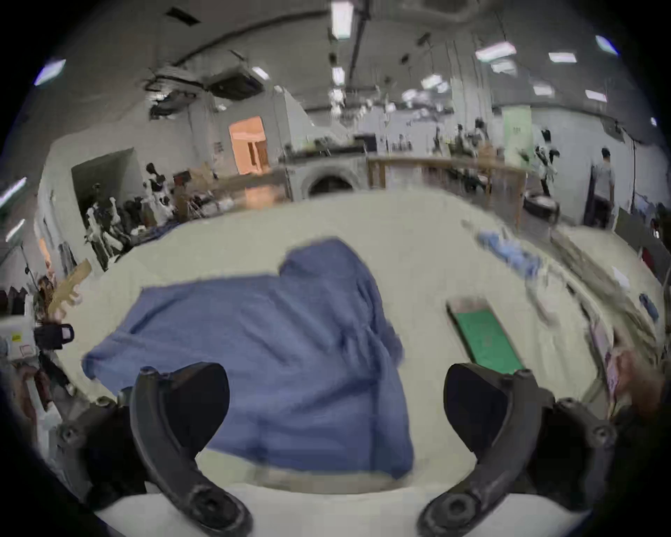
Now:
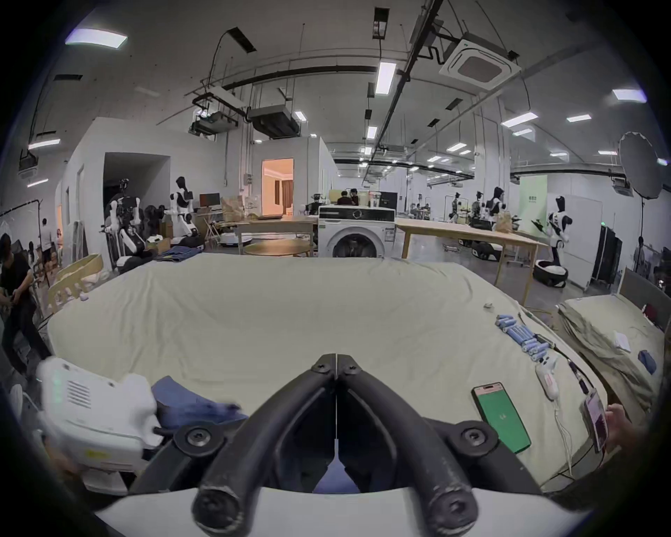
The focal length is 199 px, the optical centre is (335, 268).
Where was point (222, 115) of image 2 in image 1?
[178, 92]
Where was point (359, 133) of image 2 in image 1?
[326, 79]
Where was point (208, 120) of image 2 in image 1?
[165, 101]
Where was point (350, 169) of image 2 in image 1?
[323, 116]
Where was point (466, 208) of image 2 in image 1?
[448, 141]
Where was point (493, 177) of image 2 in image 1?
[474, 110]
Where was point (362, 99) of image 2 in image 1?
[324, 43]
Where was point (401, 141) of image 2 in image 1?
[372, 81]
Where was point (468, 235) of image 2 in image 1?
[447, 163]
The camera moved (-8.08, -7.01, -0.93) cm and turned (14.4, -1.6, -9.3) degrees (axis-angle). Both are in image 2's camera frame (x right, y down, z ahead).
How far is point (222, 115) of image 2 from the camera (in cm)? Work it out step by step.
Same point in image 1: (178, 92)
Lens distortion: too large to triangulate
Estimated depth ≈ 366.7 cm
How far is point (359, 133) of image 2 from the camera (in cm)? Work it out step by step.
Same point in image 1: (326, 79)
Lens distortion: too large to triangulate
Estimated depth ≈ 721.1 cm
